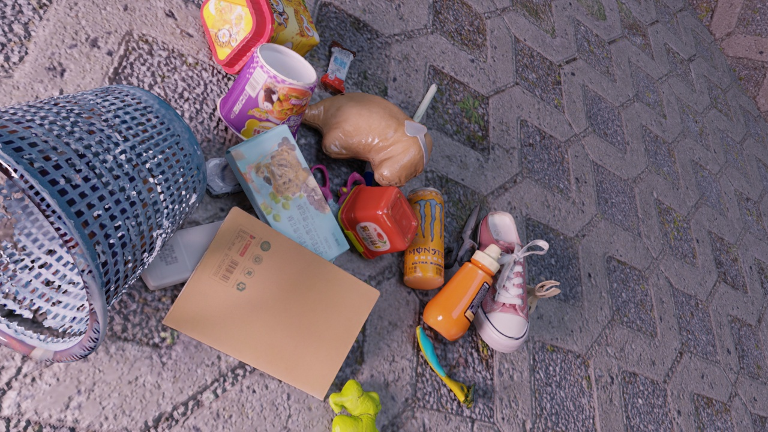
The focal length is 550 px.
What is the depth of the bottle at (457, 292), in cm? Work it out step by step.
Edge pixels: (499, 247), (436, 330)
True span ≈ 14.8 cm
Span in pixels = √((499 − 436)² + (330 − 247)²) = 104 px
Distance from the camera = focal length × true span / span in pixels = 550 × 14.8 / 104 = 78.3 cm
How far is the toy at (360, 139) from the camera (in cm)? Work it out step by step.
Edge pixels: (309, 105), (423, 169)
True span ≈ 19.0 cm
Span in pixels = √((423 − 309)² + (169 − 105)²) = 131 px
Distance from the camera = focal length × true span / span in pixels = 550 × 19.0 / 131 = 79.8 cm
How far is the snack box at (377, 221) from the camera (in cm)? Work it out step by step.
Edge pixels: (338, 221), (418, 221)
True span ≈ 10.8 cm
Span in pixels = 418 − 338 = 80 px
Distance from the camera = focal length × true span / span in pixels = 550 × 10.8 / 80 = 74.2 cm
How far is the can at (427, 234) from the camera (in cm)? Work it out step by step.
Edge pixels: (424, 187), (424, 290)
True span ≈ 15.1 cm
Span in pixels = 290 − 187 = 103 px
Distance from the camera = focal length × true span / span in pixels = 550 × 15.1 / 103 = 80.6 cm
